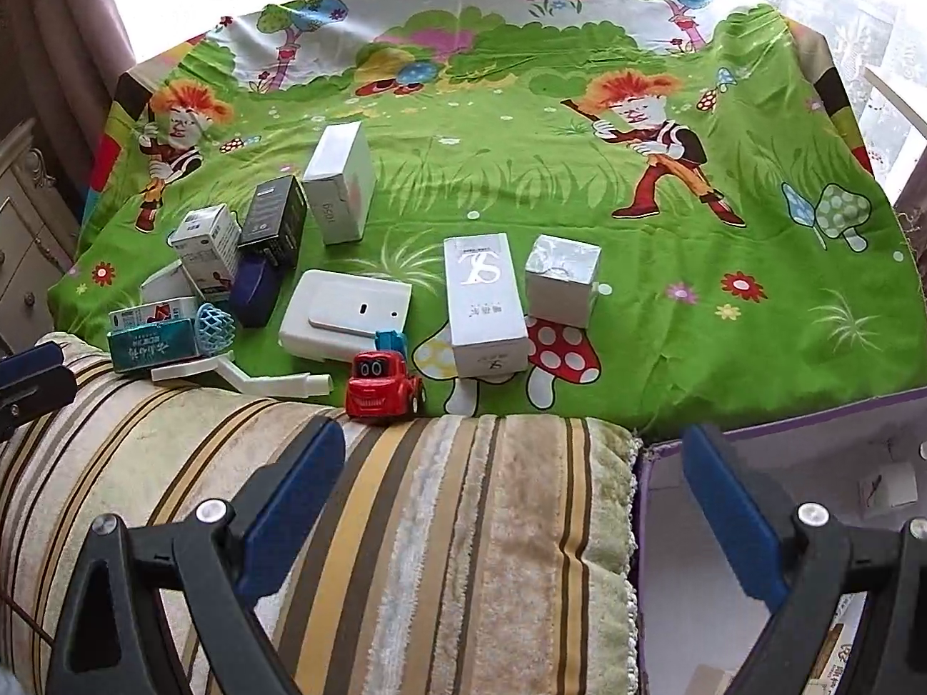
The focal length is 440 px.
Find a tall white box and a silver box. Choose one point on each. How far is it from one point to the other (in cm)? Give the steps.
Tall white box: at (486, 305), depth ≈ 24.9 cm
Silver box: at (561, 279), depth ≈ 25.0 cm
Gap in the image plane ≈ 4.5 cm
Depth gap = 25.0 - 24.9 = 0.1 cm
Total distance = √(gap in the image plane² + depth gap²) = √(4.5² + 0.1²) = 4.5 cm
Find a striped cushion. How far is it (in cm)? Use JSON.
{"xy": [436, 529], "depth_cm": 14.5}
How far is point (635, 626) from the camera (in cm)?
14.6
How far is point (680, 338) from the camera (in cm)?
26.8
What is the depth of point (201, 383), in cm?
23.3
